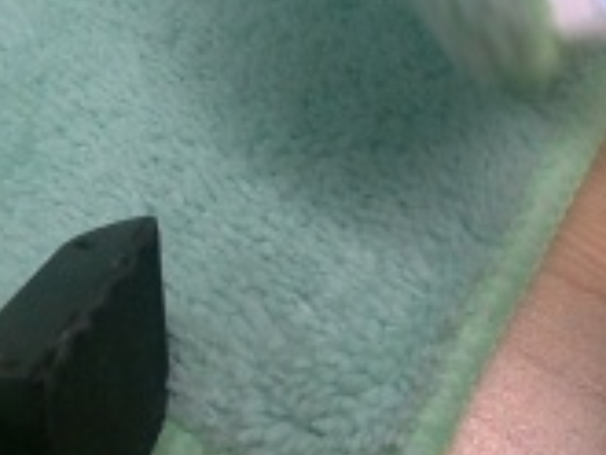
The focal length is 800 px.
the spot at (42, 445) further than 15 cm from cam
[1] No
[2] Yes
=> 1
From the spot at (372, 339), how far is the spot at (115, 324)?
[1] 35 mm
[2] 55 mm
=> 1
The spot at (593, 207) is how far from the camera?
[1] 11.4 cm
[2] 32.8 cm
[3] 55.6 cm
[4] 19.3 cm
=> 1
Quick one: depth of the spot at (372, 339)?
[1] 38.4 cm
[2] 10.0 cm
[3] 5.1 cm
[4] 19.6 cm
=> 2
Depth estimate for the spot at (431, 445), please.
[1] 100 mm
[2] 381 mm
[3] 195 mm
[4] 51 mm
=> 1
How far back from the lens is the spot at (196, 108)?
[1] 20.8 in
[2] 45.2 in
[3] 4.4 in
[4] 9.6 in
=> 3
